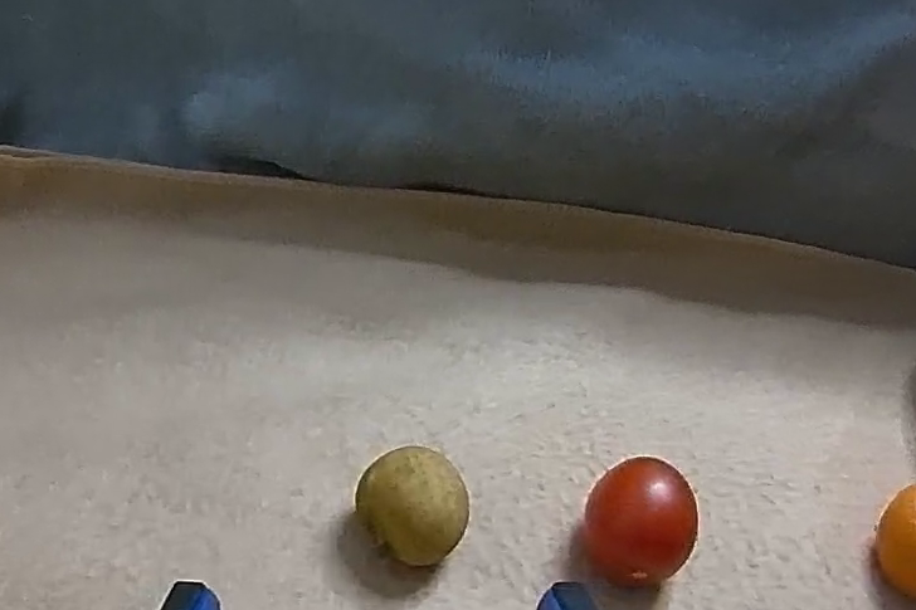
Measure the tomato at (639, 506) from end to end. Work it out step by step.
True size ≈ 3.2 cm
Opposite edges: (639, 458), (639, 585)
Size in the image = 585 - 458 = 127 px
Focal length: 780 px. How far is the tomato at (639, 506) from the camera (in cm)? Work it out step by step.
Distance from the camera = focal length * true size / size in the image = 780 * 3.2 / 127 = 19.7 cm
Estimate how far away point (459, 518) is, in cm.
18.5
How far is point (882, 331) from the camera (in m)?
0.290
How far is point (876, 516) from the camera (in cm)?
21.9
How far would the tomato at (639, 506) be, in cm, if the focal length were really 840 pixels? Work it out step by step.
Distance from the camera = focal length * true size / size in the image = 840 * 3.2 / 127 = 21.2 cm
